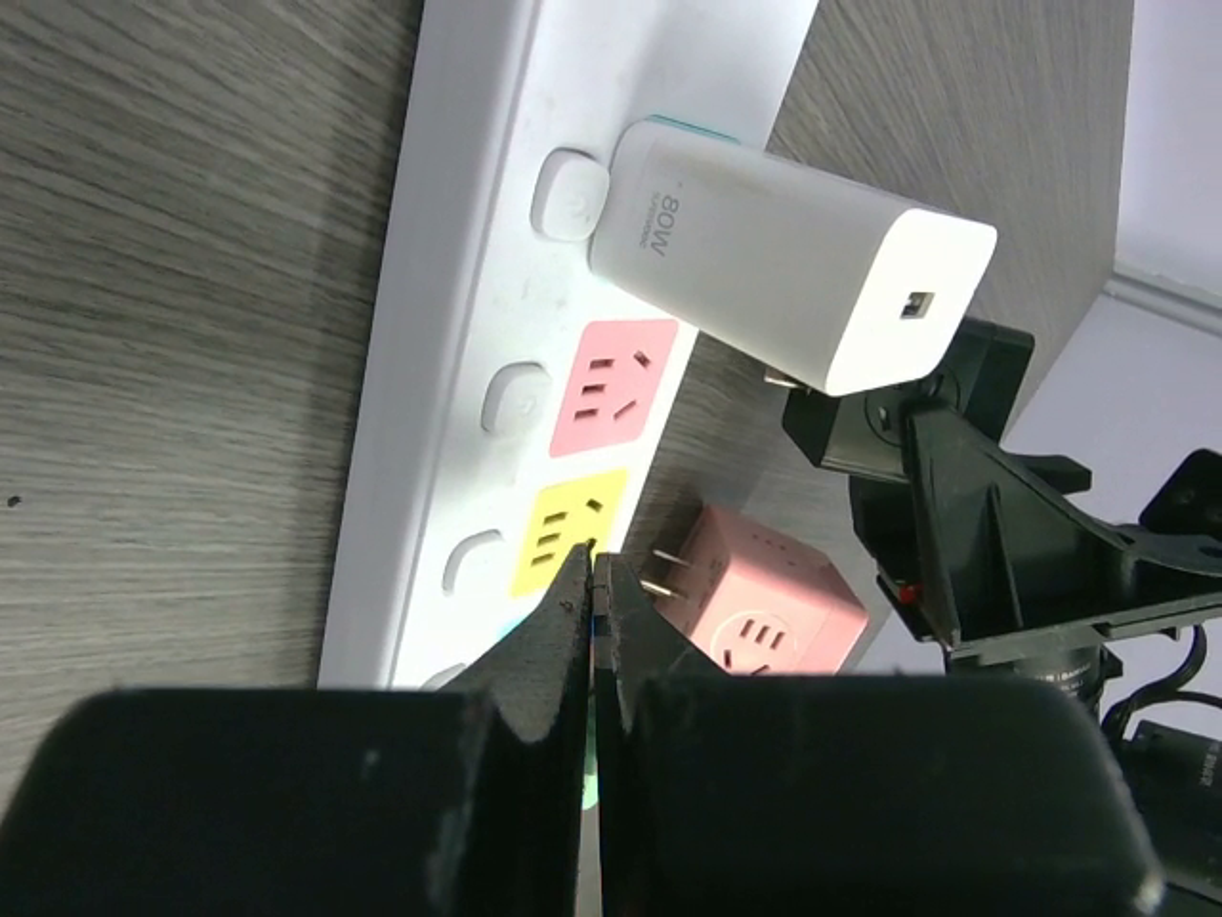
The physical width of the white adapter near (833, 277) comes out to 30 mm.
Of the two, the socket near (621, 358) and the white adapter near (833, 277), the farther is the socket.
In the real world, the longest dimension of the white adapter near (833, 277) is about 73 mm.
